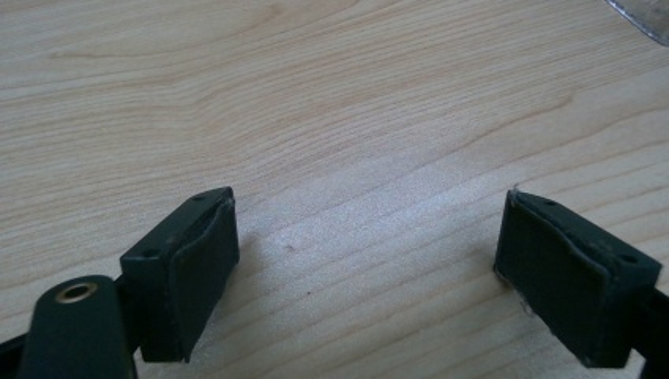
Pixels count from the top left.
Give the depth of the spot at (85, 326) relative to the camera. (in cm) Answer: approximately 5.0 centimeters
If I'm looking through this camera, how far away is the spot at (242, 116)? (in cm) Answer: approximately 13.1 centimeters
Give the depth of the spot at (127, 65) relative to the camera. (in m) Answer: approximately 0.142 meters
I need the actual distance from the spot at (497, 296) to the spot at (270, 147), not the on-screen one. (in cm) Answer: approximately 9.0 centimeters
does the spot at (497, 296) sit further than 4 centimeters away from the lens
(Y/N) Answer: Y
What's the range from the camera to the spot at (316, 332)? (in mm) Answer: approximately 98 millimeters
